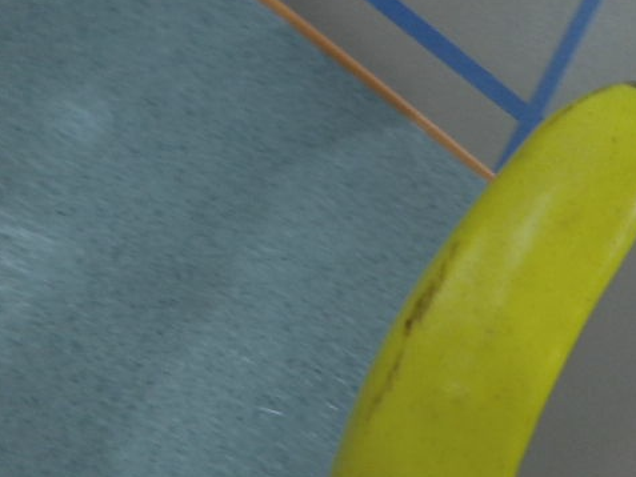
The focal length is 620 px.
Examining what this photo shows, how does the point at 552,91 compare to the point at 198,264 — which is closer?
the point at 198,264

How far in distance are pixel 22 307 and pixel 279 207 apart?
86 millimetres

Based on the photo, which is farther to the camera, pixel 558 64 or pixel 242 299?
pixel 558 64

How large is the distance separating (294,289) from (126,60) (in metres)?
0.09

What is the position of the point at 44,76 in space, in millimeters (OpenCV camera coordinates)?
(-81, -48, 187)

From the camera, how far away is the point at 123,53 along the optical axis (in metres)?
0.19

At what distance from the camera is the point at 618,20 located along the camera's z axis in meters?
0.31

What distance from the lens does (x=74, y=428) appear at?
0.672ft

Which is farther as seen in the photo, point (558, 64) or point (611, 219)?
point (558, 64)

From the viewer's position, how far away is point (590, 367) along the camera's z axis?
0.33 m

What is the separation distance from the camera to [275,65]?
0.20 metres

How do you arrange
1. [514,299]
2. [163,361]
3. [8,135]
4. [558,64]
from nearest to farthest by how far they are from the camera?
[514,299]
[8,135]
[163,361]
[558,64]

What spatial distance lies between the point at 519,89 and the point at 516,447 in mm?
229

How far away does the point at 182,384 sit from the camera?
21.2 centimetres

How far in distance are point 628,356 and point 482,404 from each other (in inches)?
10.78

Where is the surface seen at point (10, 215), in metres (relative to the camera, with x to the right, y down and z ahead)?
(-0.094, -0.007, 0.195)

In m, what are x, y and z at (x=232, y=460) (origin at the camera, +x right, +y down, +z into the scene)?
(-0.029, 0.076, 0.216)

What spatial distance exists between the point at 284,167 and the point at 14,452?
0.405ft

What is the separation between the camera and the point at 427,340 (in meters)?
0.11

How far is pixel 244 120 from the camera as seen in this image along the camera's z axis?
0.654ft

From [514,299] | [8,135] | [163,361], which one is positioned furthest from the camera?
[163,361]

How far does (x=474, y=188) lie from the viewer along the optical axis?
223 mm
